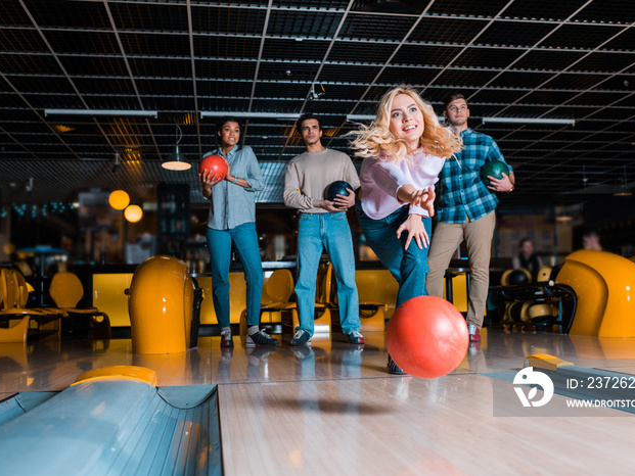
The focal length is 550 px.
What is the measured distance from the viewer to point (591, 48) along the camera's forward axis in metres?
6.29

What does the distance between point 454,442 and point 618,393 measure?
0.72 metres

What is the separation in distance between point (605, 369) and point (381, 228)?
1083mm

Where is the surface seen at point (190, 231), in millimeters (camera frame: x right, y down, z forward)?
(-3414, -179, 14989)

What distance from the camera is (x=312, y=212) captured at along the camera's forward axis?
3215 mm

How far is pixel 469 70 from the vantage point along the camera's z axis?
272 inches

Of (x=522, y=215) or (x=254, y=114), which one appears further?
(x=522, y=215)

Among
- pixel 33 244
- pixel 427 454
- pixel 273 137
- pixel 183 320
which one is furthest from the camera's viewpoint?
pixel 33 244

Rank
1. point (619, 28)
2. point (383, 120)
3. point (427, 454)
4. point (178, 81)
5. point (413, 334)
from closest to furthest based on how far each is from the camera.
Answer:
point (427, 454) → point (413, 334) → point (383, 120) → point (619, 28) → point (178, 81)

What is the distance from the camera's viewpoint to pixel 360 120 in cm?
857

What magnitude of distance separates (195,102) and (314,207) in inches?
207

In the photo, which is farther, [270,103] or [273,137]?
[273,137]

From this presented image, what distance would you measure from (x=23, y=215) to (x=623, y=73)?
49.7 feet

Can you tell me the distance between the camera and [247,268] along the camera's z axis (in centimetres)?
348

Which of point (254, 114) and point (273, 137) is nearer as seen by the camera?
point (254, 114)

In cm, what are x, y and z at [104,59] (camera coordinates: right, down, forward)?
(-242, -204, 637)

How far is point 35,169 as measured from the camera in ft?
39.5

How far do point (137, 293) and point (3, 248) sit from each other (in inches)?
576

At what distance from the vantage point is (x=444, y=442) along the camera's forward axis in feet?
3.37

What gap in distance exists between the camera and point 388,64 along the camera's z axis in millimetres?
6742

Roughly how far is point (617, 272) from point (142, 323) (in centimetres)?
294

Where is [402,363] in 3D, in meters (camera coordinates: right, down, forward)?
(0.21, 0.32, 1.39)

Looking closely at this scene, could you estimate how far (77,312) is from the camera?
5.22 meters
